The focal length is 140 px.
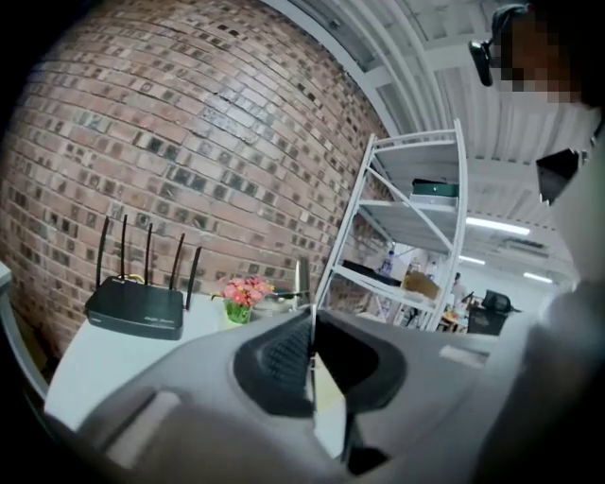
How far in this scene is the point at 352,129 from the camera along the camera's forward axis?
760 millimetres

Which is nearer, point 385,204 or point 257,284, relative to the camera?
point 257,284

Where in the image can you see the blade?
[299,278]

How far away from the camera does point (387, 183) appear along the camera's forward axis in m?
0.667

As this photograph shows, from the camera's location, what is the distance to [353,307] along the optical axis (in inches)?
46.10

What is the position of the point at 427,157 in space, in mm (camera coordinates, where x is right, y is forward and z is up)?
(727, 644, 503)

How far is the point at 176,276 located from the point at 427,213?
1.081 meters

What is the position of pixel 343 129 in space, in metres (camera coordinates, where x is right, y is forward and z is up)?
(0.213, 0.717, 0.665)

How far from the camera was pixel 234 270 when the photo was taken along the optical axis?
0.524m

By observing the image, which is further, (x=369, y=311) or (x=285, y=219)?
(x=369, y=311)

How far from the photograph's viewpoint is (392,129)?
1061mm

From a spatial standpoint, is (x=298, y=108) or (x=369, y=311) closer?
(x=298, y=108)

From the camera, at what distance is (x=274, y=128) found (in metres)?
0.497

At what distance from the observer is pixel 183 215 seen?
38.1 centimetres

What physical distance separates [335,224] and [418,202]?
1.508ft

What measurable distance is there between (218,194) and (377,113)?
53.31 inches

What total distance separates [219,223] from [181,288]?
28.3 cm

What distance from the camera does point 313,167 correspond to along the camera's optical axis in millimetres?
653
